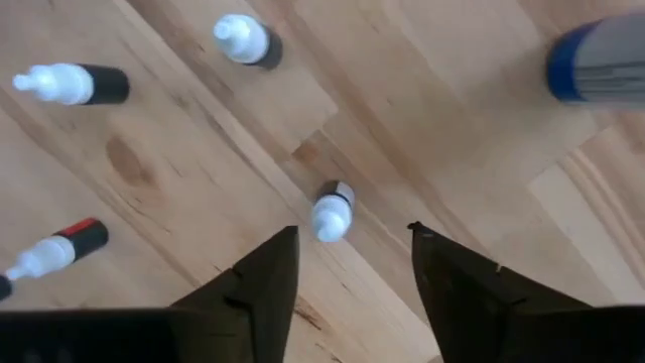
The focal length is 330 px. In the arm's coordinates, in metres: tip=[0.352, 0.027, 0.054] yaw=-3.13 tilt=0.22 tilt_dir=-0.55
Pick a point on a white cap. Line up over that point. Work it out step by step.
White cap: at (240, 33)
Spot straight below the gripper: (371, 190)
Offset right in the image ≈ -0.046 m
Offset up in the image ≈ 0.069 m
Image right, in the arm's axes = (cos(yaw), sin(yaw)) = (cos(-3.13), sin(-3.13)) = (-1.000, -0.012)
Image up, in the arm's axes = (-sin(yaw), cos(yaw)) = (0.012, -1.000)
Move = offset right * image right + offset up * image up = -0.046 * (-1.000, -0.012) + 0.069 * (0.012, -1.000) = (0.047, -0.068) m
New position = tip + move = (0.352, 0.027) + (0.047, -0.068) = (0.399, -0.041) m
Length of the move = sqrt(0.047^2 + (-0.068)^2) = 0.083 m
Already lined up (within 0.02 m)? 0.083 >= 0.02, so no
